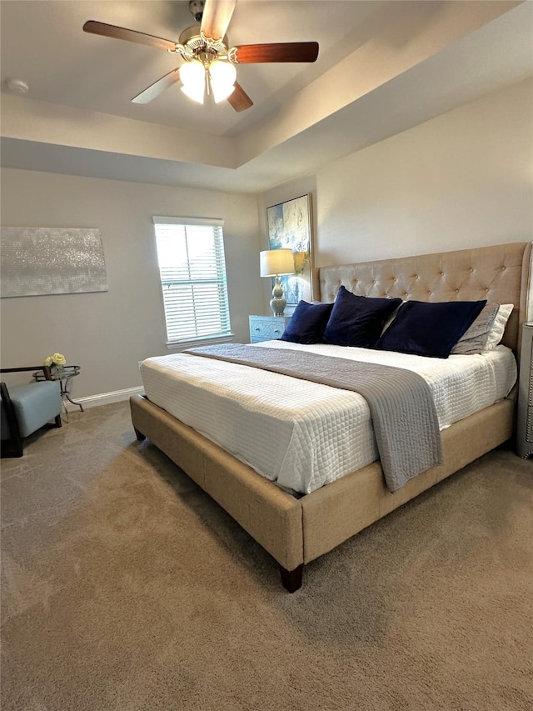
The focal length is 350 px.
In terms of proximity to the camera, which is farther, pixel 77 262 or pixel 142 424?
pixel 77 262

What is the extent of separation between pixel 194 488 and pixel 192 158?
119 inches

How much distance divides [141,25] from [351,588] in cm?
314

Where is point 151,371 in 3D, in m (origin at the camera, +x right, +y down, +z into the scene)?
(-0.84, 0.12, 2.54)

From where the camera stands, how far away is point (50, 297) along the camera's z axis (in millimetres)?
3562

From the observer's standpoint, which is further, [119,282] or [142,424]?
[119,282]

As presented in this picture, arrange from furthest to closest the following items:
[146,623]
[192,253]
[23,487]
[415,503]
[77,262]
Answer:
[192,253] > [77,262] > [23,487] > [415,503] > [146,623]

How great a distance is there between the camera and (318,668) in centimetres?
111

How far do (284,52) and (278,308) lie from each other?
99.4 inches

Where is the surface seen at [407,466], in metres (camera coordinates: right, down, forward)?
(0.66, 0.52, 1.62)

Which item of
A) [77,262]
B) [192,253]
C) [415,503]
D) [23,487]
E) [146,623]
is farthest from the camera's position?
[192,253]

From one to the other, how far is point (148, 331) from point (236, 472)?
121 inches

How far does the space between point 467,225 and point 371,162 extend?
3.80 feet

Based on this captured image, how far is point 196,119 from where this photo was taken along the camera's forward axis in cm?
314

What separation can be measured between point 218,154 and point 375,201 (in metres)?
1.65

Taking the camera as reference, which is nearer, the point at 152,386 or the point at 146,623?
the point at 146,623

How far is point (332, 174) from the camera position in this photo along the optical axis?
370 cm

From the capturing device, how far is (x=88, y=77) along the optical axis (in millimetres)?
2449

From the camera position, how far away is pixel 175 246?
427cm

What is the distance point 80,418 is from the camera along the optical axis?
354 centimetres

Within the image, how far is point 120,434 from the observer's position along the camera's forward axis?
308 centimetres

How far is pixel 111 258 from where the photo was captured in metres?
3.85

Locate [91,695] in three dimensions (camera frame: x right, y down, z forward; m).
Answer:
(-0.54, 1.04, 1.06)
